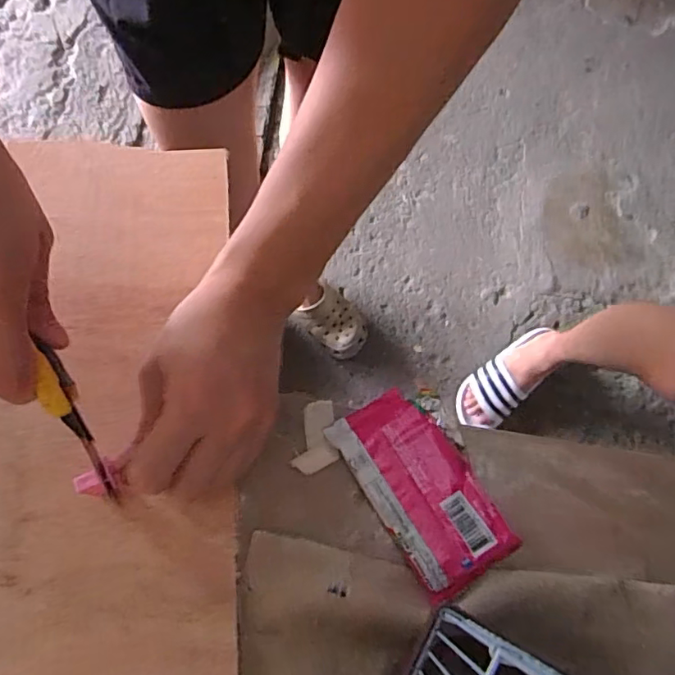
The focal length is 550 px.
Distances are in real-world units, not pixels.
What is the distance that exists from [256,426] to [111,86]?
1.346m

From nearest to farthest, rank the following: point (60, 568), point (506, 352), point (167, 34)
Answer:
1. point (60, 568)
2. point (167, 34)
3. point (506, 352)

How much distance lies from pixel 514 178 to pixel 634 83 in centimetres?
44.9

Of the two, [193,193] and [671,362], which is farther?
[671,362]

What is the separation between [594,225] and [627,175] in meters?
0.177

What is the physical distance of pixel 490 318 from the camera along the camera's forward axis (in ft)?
3.903

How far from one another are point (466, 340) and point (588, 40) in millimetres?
852

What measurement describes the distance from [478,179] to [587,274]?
331mm

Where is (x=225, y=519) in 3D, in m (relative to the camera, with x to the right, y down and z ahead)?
(-0.064, 0.104, 0.308)

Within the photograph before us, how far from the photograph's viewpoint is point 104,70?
1.354m

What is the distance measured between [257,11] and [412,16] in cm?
30.5

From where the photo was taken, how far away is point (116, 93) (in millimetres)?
1331

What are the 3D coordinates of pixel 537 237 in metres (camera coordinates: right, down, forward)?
(0.447, -0.223, 1.242)

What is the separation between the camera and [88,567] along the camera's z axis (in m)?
0.291

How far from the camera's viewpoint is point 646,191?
1306 mm

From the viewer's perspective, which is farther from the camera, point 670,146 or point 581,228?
point 670,146

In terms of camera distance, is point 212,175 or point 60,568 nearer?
point 60,568

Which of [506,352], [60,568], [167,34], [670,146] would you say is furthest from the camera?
[670,146]

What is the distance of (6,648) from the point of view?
27.6 cm

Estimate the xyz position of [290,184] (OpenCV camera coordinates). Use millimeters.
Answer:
(-25, -82, 297)

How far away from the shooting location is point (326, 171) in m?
0.295

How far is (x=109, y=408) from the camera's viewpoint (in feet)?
1.055

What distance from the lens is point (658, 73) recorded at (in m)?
1.489
